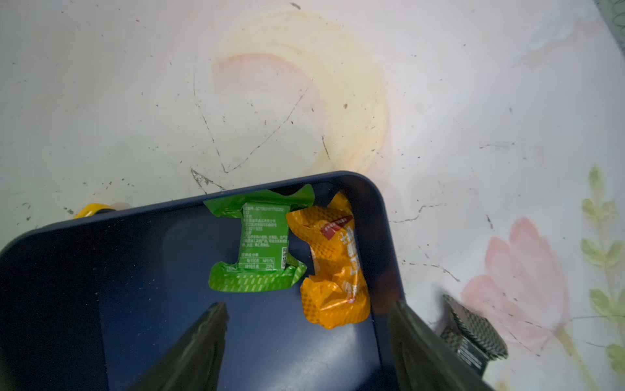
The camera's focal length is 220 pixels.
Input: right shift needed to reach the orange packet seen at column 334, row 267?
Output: Yes
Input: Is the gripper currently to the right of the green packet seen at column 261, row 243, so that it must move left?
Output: Yes
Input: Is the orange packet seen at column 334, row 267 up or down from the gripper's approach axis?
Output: Down
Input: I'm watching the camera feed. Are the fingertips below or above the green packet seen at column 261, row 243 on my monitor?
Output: Below
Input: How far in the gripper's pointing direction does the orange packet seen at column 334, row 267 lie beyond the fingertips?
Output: 50 mm
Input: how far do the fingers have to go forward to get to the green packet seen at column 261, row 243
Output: 53 mm
